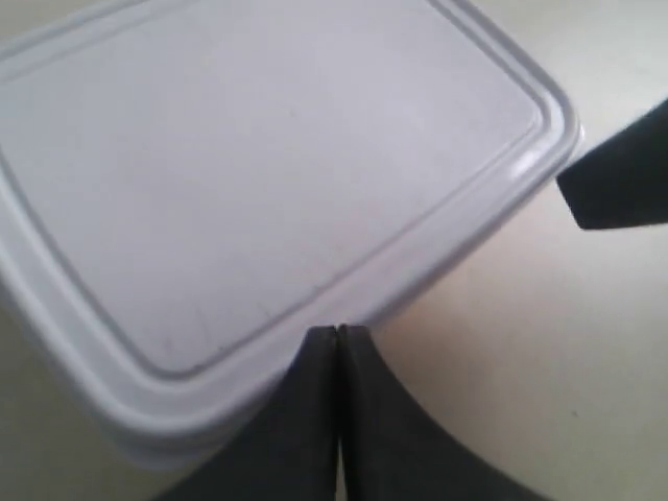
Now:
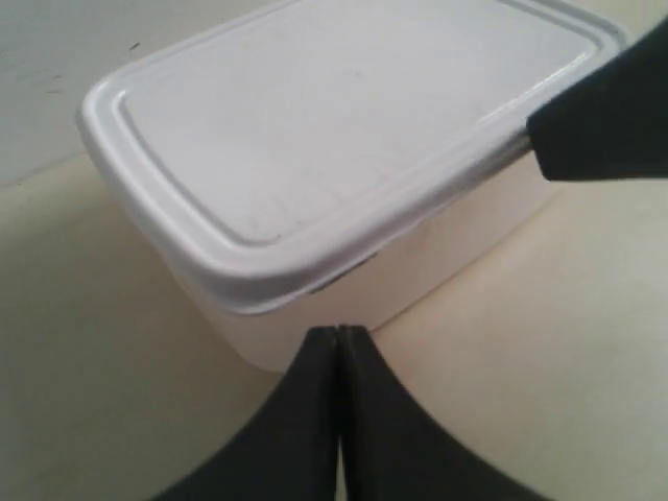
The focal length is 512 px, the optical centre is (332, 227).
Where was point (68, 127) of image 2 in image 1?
out of view
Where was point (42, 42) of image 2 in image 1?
out of view
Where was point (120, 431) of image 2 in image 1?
out of view
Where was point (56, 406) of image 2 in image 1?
out of view
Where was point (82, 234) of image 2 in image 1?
out of view
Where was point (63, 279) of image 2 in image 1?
out of view
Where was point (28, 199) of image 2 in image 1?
out of view
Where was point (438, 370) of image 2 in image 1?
[71, 18]
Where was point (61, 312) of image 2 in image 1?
out of view
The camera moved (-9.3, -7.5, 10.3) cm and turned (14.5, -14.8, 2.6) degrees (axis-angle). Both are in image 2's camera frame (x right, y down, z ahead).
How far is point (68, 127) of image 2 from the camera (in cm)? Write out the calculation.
In image 1: out of view, so can't triangulate
Depth ~ 25.3 cm
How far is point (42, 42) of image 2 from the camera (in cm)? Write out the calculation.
In image 1: out of view, so can't triangulate
Depth ~ 22.3 cm
